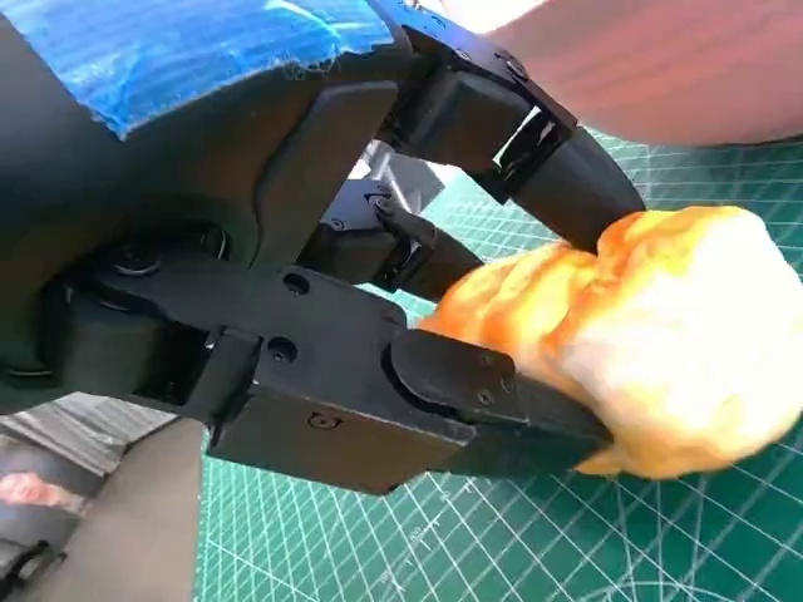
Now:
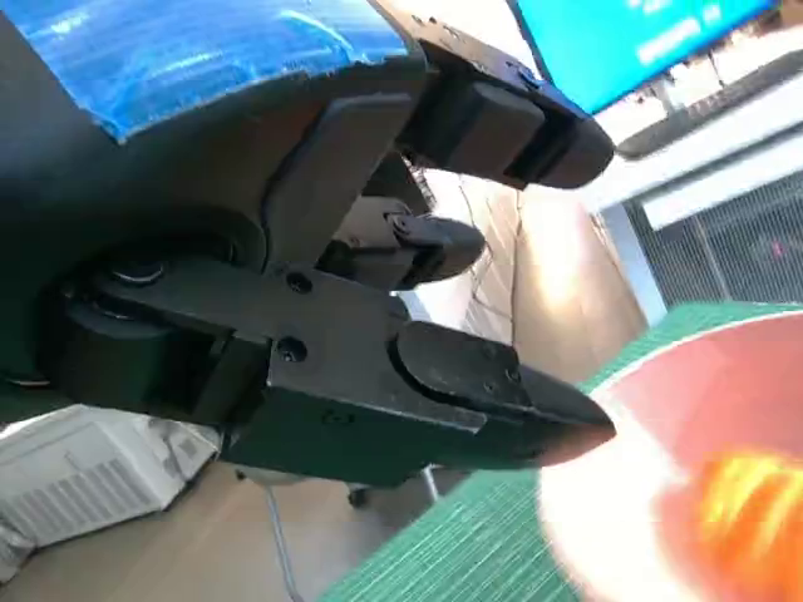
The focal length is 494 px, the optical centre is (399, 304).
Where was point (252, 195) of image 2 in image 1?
on the gripper
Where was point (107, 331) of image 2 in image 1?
on the gripper
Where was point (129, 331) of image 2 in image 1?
on the gripper
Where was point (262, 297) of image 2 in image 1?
on the gripper
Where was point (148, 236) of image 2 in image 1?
on the gripper
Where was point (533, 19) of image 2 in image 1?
out of view
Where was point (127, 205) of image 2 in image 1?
on the gripper
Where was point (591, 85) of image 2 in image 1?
out of view
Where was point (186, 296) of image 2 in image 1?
on the gripper
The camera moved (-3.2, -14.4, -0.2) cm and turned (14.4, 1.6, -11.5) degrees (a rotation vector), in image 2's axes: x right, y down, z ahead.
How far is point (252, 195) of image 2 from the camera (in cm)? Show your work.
Match in image 1: it moves with the camera, so can't triangulate
Depth ≈ 6.5 cm
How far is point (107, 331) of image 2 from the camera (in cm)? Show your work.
Match in image 1: it moves with the camera, so can't triangulate
Depth ≈ 5.7 cm
